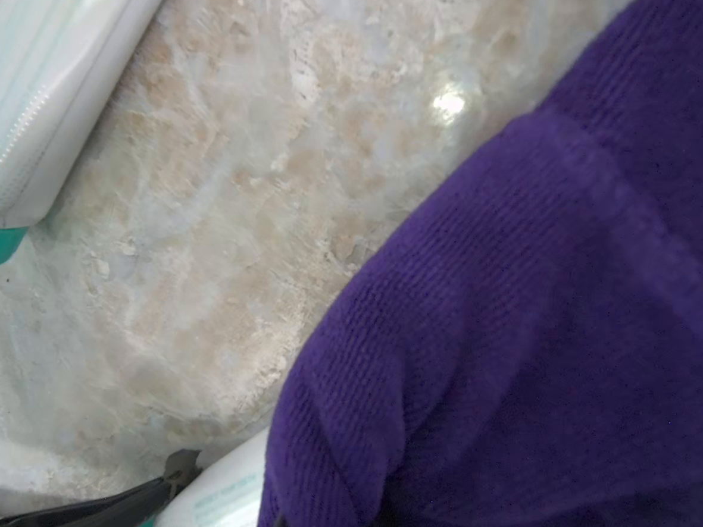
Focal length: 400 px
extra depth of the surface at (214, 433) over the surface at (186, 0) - 0.039 m.
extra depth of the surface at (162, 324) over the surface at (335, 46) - 0.045 m.
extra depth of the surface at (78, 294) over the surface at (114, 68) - 0.039 m.
